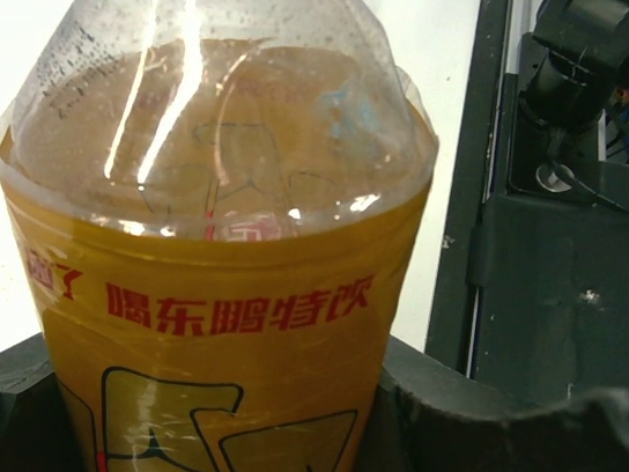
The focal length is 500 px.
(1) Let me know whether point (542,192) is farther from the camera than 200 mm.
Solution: yes
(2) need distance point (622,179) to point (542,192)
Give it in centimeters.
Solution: about 6.8 cm
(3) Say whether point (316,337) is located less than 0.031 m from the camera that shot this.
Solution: no
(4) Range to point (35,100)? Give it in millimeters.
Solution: about 62 mm
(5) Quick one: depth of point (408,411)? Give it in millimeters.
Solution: about 71 mm
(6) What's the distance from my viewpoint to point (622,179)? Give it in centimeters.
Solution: about 45.7 cm
